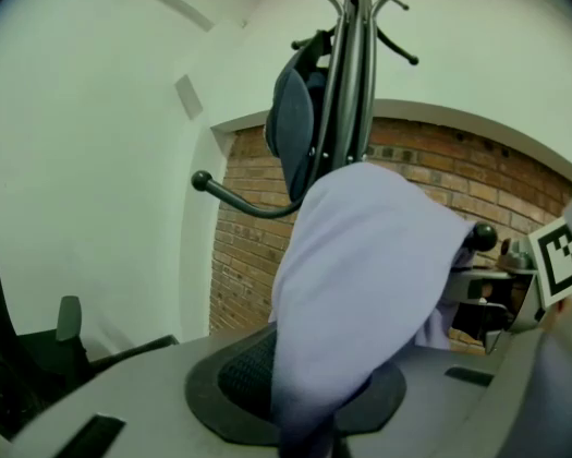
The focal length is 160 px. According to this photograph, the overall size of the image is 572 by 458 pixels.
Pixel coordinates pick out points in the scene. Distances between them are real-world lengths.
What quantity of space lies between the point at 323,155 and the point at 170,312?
1138 mm

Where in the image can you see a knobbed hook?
(236, 197)

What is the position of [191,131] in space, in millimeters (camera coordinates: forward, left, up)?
(729, 485, 513)

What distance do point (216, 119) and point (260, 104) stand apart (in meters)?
0.284

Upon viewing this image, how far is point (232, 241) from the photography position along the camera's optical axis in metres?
0.817

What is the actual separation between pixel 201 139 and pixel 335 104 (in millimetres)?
824

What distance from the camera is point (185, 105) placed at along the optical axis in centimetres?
69.4

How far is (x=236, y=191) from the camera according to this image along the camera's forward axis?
818 mm

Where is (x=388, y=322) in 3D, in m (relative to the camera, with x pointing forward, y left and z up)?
(0.060, -0.046, -0.041)

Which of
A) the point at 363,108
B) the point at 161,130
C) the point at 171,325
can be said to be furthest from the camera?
the point at 171,325

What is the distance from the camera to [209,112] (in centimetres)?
72.7

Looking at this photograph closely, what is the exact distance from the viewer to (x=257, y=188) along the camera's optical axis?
75.1 centimetres

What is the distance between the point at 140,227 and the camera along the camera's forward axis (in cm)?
65.0

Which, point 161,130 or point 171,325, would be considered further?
point 171,325

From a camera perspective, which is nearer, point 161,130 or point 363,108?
point 363,108

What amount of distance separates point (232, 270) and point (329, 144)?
79.6 centimetres

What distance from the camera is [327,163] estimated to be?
0.156 meters

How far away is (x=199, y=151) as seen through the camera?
29.39 inches
